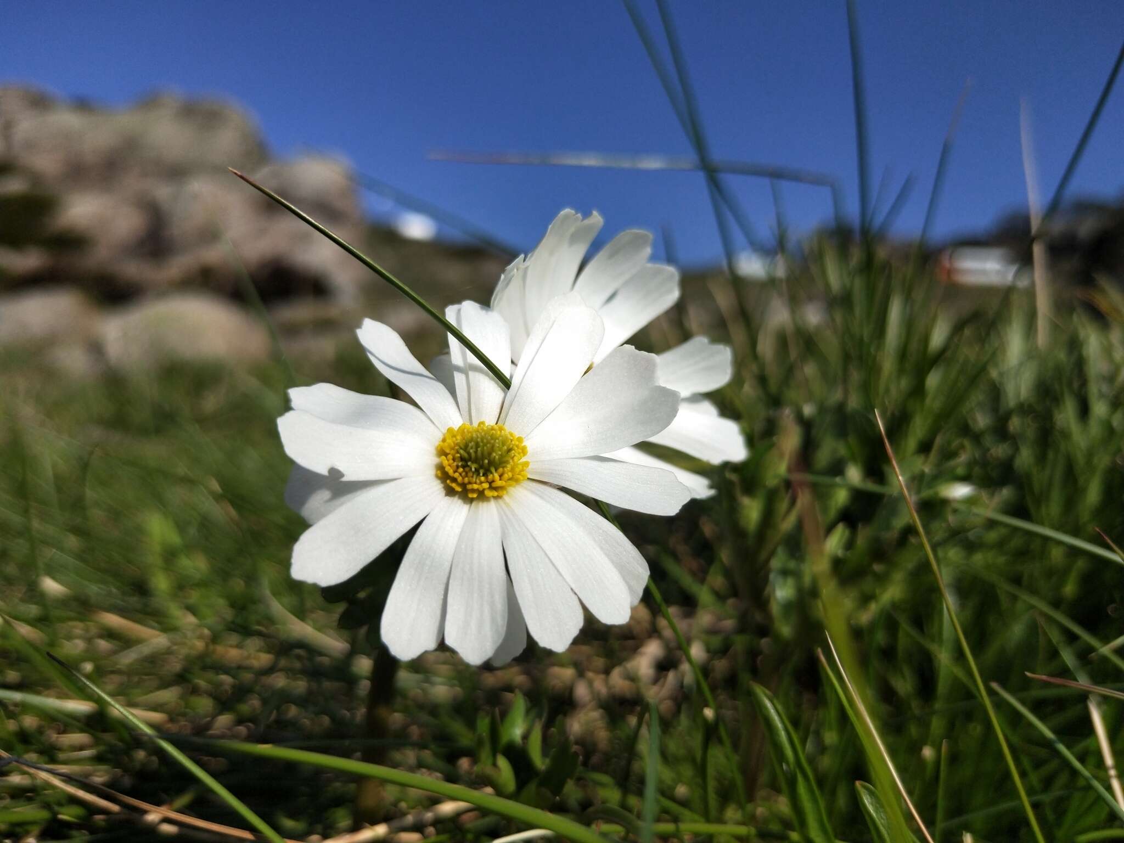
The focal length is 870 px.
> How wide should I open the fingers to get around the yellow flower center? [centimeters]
1.2 cm
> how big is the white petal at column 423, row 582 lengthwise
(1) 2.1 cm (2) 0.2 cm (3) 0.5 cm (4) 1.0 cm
(1) 2.1 cm
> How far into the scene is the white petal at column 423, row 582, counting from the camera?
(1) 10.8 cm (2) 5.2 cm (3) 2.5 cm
(1) 10.8 cm
